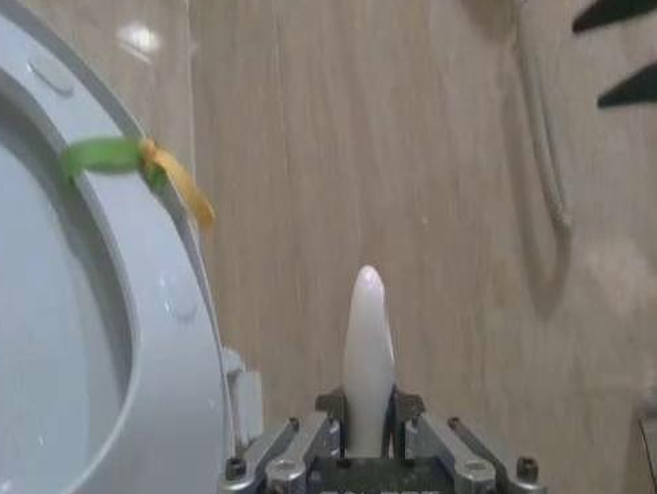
**Question:** Pixel <538, 246> closer than 100 cm to the lens?
**Answer:** Yep

**Question:** Which is nearer in depth, pixel <482, 214> or pixel <132, 144>?
**Answer:** Pixel <132, 144>

**Question:** Please tell me the depth of pixel <530, 234> as seen from the camera.
**Answer:** Roughly 56.7 cm

**Question:** How far is pixel <591, 167> from where the picture was taken?
**Answer:** Roughly 53.3 cm

